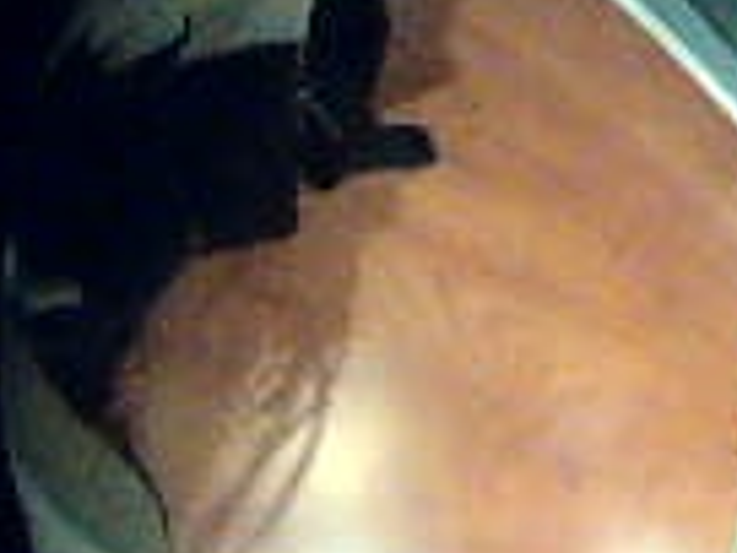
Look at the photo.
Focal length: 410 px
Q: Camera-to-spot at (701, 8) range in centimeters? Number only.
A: 61.4
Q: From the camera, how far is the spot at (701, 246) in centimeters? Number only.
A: 31.2
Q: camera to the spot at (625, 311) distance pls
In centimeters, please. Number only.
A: 30.0
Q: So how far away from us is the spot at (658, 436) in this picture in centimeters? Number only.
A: 28.6
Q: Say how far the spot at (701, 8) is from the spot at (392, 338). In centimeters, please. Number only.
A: 90.5
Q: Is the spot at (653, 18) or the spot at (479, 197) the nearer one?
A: spot at (479, 197)
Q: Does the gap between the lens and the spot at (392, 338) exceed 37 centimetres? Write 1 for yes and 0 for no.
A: 0
